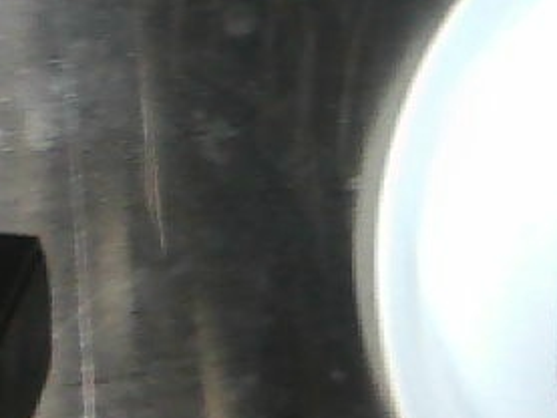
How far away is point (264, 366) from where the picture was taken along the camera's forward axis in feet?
0.683

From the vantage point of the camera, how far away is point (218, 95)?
0.207 metres

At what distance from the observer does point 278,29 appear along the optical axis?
0.207 m

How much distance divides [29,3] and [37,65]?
0.014 metres

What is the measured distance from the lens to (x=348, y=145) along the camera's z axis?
207mm

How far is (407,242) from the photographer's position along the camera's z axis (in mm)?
208

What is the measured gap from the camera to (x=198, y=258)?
207 mm

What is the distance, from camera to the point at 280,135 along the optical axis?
0.679 feet

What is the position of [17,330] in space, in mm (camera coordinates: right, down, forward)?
(-27, 12, 106)

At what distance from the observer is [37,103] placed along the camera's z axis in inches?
8.13

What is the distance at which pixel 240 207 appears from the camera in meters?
0.207

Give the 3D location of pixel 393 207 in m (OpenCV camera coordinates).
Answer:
(0.024, 0.000, 0.207)

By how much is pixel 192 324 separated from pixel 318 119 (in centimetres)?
5.0

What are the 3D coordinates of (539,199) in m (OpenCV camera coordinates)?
(0.055, -0.002, 0.210)

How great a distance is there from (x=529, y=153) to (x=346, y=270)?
0.046 metres

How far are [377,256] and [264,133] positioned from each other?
0.113 feet

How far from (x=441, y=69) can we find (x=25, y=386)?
12.5cm

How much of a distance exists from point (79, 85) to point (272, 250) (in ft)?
0.174
